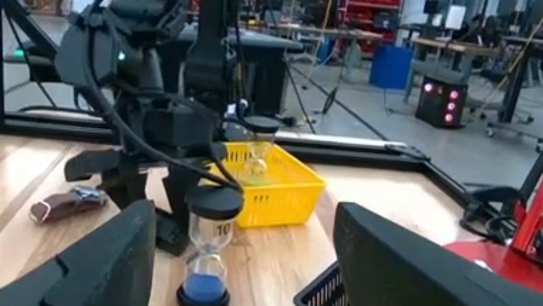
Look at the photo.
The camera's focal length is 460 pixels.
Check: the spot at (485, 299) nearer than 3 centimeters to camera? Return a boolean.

false

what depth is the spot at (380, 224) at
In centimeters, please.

Approximately 9.5 centimeters.

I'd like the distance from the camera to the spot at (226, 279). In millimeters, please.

About 436 millimeters.

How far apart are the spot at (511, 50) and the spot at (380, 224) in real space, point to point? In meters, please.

Just about 4.694 meters.

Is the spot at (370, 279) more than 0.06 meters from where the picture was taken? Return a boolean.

true

